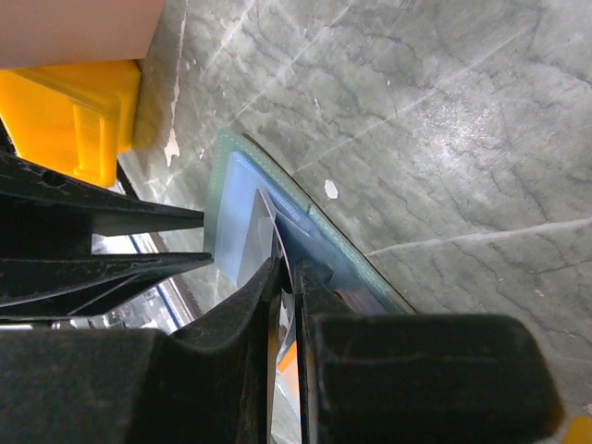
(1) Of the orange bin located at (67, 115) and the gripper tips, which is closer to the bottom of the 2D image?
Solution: The gripper tips are closer to the bottom edge than the orange bin located at (67, 115).
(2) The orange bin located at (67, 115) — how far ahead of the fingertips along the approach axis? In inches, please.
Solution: Depth-wise, along the approach, the orange bin located at (67, 115) lies in front of the fingers by 7.0 inches.
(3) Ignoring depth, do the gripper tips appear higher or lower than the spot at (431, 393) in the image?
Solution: The gripper tips are higher in the image.
